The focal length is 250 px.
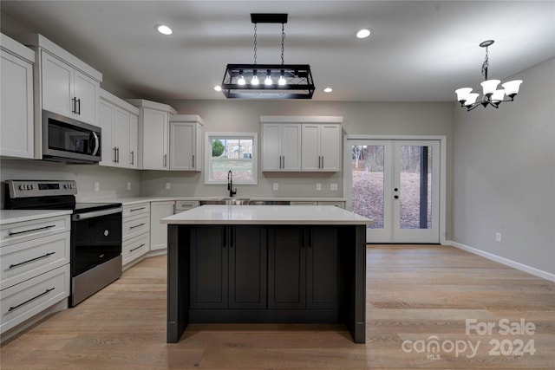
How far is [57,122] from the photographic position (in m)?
2.35

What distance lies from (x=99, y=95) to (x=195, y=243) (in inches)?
94.7

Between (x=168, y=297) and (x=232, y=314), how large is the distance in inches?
21.8

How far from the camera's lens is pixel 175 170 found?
4.39m

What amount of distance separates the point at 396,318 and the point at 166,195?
404 centimetres

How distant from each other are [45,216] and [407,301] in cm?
331

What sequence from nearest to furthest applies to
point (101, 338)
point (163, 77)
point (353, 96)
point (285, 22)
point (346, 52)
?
point (101, 338)
point (285, 22)
point (346, 52)
point (163, 77)
point (353, 96)

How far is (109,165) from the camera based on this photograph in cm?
330

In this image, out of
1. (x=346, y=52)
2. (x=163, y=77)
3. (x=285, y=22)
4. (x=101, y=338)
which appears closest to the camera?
(x=101, y=338)

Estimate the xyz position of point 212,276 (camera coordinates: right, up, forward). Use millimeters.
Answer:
(-539, -756, 2039)

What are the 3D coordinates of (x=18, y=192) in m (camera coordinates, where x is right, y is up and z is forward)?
(-2.35, -0.07, 2.25)

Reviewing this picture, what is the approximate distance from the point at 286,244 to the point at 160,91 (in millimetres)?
3639

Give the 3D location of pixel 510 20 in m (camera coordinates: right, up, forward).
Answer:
(2.17, 1.53, 2.31)

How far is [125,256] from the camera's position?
3121 millimetres

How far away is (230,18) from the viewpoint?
233 centimetres

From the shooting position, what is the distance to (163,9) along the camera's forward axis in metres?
2.23

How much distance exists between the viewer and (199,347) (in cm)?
177

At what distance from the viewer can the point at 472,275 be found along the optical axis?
10.3 feet

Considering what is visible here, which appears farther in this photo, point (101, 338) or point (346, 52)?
point (346, 52)

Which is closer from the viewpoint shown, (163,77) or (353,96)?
(163,77)

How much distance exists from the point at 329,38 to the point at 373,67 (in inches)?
38.5

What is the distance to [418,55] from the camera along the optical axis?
3.00m

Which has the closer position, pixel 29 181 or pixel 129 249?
pixel 29 181
